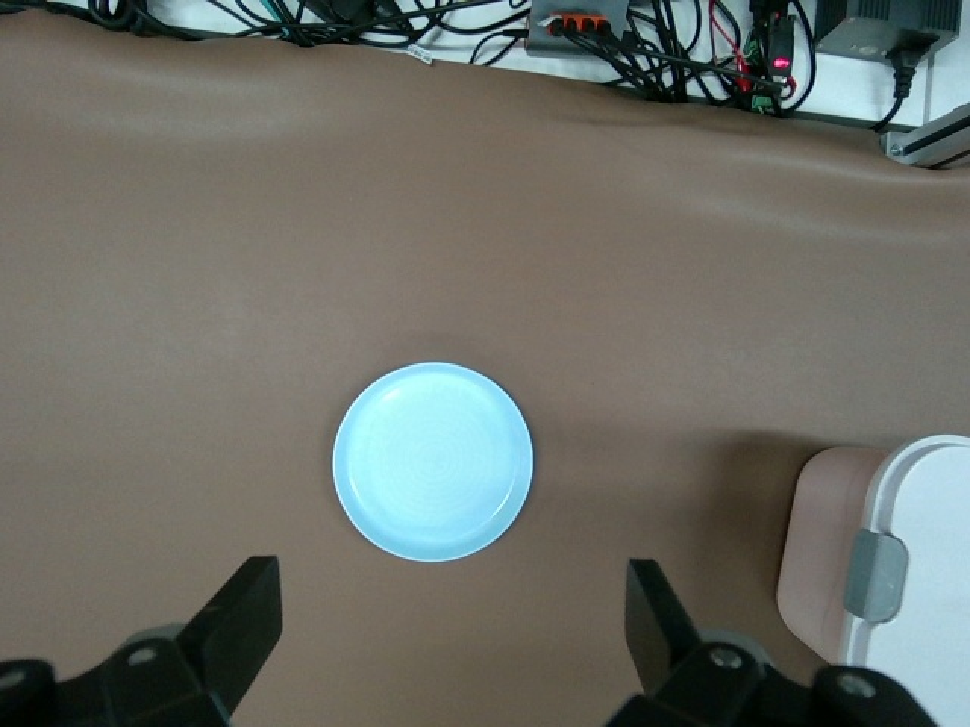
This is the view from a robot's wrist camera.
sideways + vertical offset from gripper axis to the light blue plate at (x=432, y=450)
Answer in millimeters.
left: 45mm, down: 49mm

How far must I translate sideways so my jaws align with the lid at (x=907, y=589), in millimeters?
right: 326mm

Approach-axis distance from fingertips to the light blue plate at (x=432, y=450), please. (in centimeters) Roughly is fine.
approx. 39cm

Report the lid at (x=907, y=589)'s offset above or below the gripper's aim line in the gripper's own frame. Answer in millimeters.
down: 128mm

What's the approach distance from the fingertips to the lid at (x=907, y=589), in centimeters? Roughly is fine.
approx. 27cm

